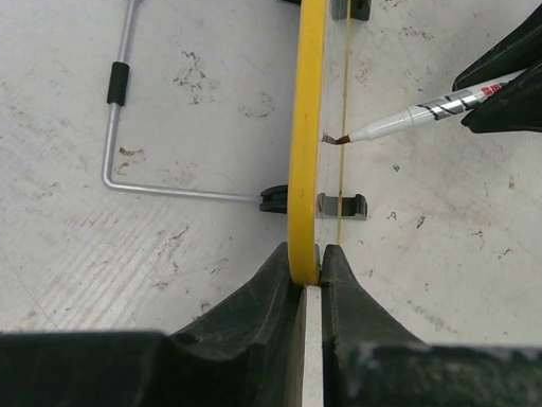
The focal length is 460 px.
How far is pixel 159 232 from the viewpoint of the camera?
0.295 meters

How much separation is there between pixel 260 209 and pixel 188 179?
0.050 meters

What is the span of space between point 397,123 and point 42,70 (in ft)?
0.732

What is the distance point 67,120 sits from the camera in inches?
11.62

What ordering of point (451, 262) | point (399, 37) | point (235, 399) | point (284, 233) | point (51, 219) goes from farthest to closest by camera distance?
1. point (399, 37)
2. point (451, 262)
3. point (284, 233)
4. point (51, 219)
5. point (235, 399)

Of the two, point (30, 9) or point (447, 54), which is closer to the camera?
point (30, 9)

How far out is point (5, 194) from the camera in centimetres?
28.1

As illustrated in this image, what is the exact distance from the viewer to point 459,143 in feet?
1.168

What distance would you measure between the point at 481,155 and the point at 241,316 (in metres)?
0.330

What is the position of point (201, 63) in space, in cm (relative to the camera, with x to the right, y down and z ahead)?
(-4.6, -9.6, 32.1)

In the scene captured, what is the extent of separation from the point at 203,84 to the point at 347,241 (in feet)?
0.480

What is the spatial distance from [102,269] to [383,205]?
7.55 inches

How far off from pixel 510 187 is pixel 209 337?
35.5cm

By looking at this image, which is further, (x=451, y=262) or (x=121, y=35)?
(x=451, y=262)

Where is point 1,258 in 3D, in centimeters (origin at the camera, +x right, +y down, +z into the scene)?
(-14.9, 3.0, 27.4)

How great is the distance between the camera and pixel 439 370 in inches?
1.22

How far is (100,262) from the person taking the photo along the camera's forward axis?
0.933 feet

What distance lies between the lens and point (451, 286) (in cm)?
33.2

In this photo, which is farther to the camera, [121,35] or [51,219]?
[121,35]

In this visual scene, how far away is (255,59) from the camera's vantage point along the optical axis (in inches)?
12.98

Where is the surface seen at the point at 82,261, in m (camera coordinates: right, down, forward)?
(-0.109, 0.034, 0.283)

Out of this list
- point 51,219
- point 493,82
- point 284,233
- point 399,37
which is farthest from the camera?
point 399,37

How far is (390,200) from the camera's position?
0.333 meters
